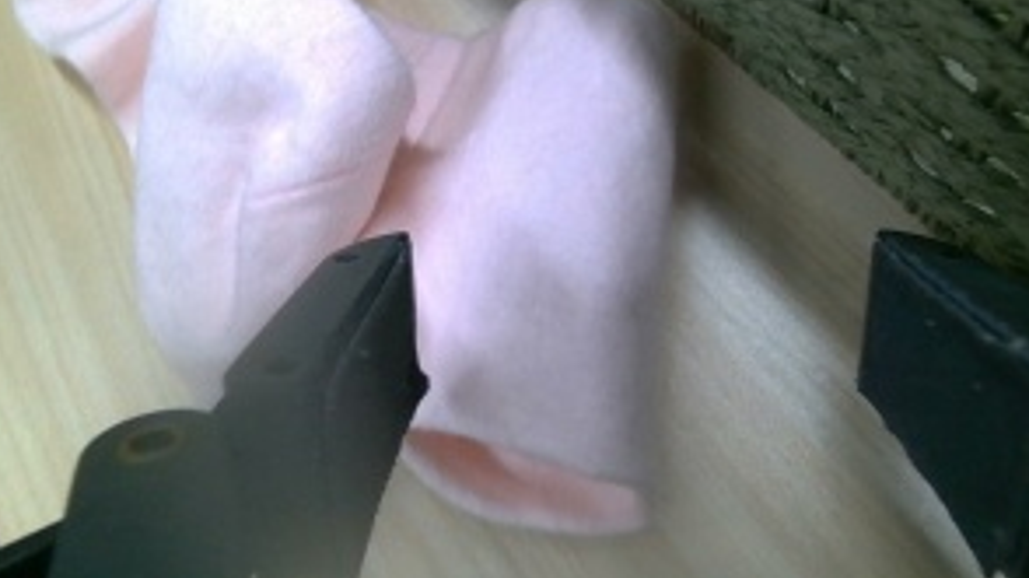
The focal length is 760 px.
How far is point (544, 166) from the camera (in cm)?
14.0
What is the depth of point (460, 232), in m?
0.144
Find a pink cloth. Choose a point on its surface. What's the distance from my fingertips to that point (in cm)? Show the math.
Where the fingertips would meet: at (632, 296), depth ~ 11.2 cm
Pink cloth: at (330, 124), depth ~ 12.5 cm
Forward = object depth - fingertip depth = 12.5 - 11.2 = 1.3 cm
Right of the fingertips ~ -4.9 cm
Down from the fingertips ~ -2.7 cm
Total distance = sqrt(forward**2 + right**2 + down**2) = sqrt(1.3**2 + (-4.9)**2 + (-2.7)**2) = 5.7 cm
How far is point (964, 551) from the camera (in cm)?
11.2
